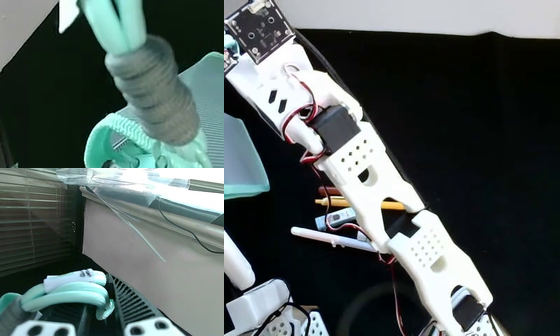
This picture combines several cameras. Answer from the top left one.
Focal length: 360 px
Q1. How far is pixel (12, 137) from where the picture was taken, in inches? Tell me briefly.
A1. 21.0 in or so.

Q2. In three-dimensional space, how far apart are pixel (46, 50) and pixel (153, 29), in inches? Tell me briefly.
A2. Somewhere around 6.5 in.

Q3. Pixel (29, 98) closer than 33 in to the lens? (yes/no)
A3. yes

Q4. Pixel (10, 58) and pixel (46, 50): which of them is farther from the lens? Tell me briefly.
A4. Pixel (10, 58) is farther.

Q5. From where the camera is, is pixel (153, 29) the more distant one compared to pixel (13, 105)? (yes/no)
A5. no

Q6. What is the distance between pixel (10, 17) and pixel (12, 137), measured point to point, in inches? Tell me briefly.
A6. About 7.1 in.

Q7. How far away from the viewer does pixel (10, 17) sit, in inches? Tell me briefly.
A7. That's 21.2 in.

